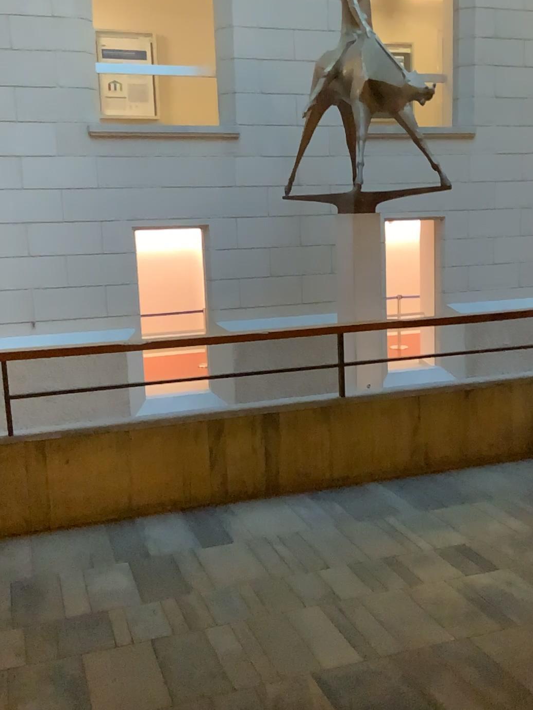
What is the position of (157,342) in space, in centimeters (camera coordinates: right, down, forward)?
(-59, -7, 453)

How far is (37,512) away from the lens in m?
4.28

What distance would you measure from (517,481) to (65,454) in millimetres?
2514

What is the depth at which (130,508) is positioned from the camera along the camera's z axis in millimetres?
4444

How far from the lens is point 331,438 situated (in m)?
4.77

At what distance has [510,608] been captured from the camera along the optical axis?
3.16 meters

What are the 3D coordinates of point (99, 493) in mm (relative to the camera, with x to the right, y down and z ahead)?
(-875, 729, 4382)

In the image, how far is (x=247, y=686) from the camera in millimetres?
2748

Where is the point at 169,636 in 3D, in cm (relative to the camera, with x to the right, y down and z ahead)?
(-36, 105, 310)

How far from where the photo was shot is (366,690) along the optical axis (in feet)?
8.81

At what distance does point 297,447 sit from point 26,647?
79.5 inches

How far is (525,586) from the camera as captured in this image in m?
3.35

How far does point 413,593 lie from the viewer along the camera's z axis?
11.0 ft

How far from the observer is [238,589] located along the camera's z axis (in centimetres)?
347
